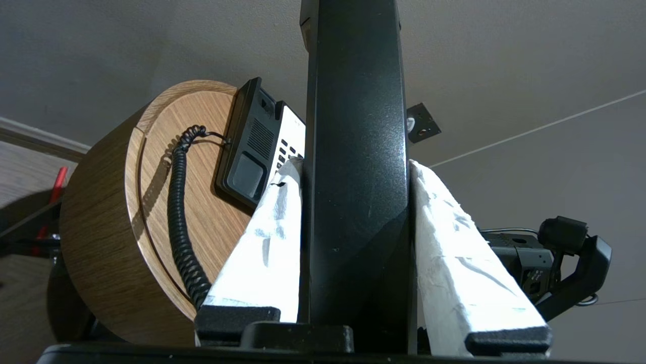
is the point at <588, 74> further away than 40 centimeters from cam
True or false?
=> True.
is the point at <332, 291> further away than 4 centimeters from cam
True or false?
=> True.
is the point at <84, 77> further away than 30 centimeters from cam
True or false?
=> True.
is the point at <600, 179> further away than 200 centimeters from cam
True or false?
=> False.
is the point at <104, 240> further away than 10 centimeters from cam
True or false?
=> True.
